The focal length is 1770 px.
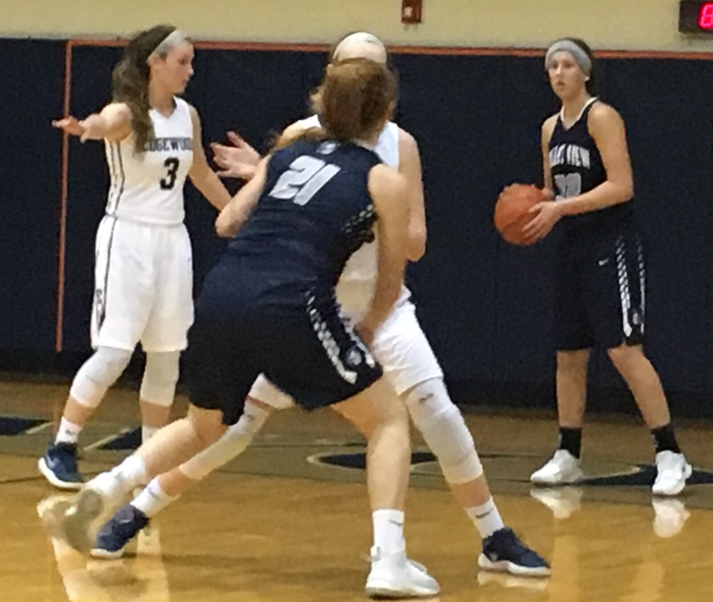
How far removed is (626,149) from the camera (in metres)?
7.01

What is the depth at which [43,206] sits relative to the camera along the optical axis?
10.5 m

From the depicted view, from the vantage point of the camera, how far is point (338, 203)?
4664 mm

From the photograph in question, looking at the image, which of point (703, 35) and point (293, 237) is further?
point (703, 35)

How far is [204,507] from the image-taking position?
20.1 ft

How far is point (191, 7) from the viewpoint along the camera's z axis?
10344 millimetres

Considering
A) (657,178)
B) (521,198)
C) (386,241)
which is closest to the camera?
(386,241)

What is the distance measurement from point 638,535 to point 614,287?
4.53ft

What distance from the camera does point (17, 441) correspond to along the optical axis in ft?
25.1

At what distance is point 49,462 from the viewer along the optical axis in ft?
21.3

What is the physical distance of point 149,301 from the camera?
20.6 ft

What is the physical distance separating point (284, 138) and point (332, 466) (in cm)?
260

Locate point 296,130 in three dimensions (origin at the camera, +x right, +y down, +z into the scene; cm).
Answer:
(-17, -47, 493)

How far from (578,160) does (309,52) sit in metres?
3.24

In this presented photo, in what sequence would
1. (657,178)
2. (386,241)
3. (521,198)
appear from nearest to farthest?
(386,241) → (521,198) → (657,178)

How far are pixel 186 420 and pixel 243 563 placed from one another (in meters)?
0.49

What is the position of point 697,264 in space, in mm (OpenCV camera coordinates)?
(1789, -193, 9273)

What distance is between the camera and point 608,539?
18.8 ft

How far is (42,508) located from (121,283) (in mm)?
840

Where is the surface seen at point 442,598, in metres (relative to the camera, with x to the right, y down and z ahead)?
(0.23, 0.80, 4.75)

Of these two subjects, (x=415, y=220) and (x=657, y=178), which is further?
(x=657, y=178)

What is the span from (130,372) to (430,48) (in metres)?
2.59

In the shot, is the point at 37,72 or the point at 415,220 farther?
the point at 37,72
